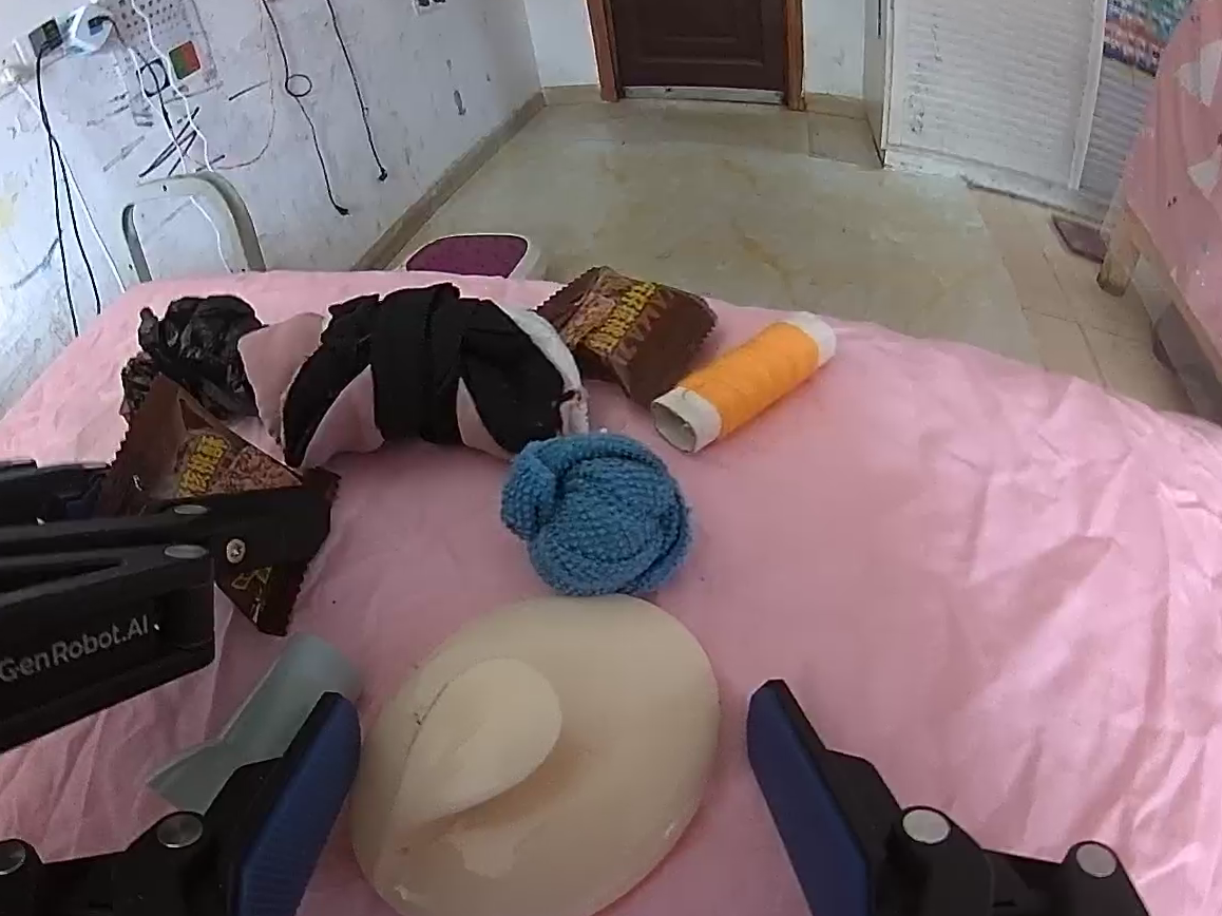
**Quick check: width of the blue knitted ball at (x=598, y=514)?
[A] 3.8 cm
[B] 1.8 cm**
A

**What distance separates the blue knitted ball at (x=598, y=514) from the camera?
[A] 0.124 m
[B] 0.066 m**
A

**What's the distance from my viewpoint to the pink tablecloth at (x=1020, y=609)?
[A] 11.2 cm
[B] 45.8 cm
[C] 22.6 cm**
A

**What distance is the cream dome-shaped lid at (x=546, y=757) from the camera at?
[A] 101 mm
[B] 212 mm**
A

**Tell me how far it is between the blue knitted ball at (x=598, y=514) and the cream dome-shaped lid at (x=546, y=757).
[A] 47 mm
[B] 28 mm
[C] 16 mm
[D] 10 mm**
A

